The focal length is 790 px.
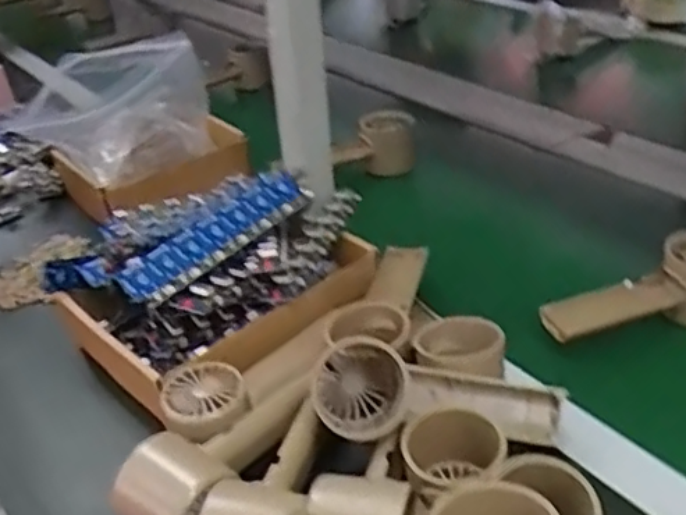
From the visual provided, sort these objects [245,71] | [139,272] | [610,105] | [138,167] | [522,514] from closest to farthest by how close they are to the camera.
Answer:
[522,514], [139,272], [138,167], [245,71], [610,105]

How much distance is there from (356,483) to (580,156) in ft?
1.824

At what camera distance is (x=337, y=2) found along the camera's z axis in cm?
170.3

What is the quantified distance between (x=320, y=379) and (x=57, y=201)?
481mm

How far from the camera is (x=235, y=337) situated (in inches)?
22.06

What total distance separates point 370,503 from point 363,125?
519 millimetres

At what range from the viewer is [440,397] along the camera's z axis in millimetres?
487

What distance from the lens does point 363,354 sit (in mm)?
510

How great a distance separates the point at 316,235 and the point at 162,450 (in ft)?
0.751

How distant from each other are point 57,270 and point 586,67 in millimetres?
857

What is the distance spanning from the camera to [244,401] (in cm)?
49.7

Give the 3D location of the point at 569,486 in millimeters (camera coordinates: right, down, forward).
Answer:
(117, 119, 409)

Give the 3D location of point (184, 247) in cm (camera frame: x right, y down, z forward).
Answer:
(-11.1, -0.7, 55.6)

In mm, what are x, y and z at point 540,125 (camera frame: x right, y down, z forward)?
(226, -150, 904)

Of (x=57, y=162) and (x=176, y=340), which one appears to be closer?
(x=176, y=340)

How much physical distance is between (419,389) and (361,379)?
0.159ft

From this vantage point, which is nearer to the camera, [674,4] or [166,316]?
[166,316]

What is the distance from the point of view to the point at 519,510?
35.5 cm

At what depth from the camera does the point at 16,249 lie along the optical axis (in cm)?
80.9

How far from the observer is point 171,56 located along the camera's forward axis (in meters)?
0.707

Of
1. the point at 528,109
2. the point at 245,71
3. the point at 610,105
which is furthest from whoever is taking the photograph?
the point at 610,105

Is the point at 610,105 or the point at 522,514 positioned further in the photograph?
the point at 610,105

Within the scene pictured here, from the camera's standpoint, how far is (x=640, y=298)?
22.79 inches
